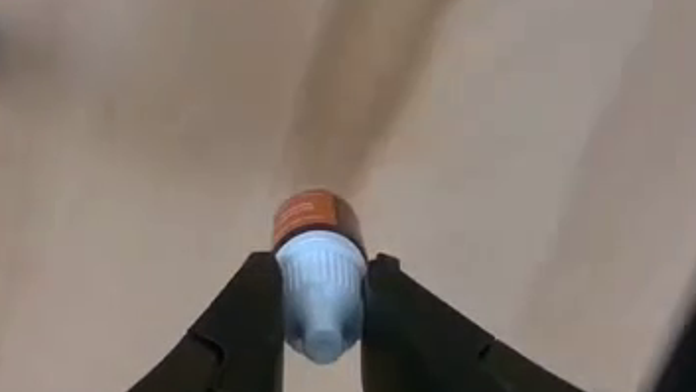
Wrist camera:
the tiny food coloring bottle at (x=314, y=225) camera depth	11.4 cm
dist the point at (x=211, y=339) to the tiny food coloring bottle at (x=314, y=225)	4.4 cm
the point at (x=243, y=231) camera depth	17.3 cm
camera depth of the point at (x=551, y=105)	17.9 cm
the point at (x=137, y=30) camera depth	15.2 cm
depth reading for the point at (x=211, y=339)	7.3 cm
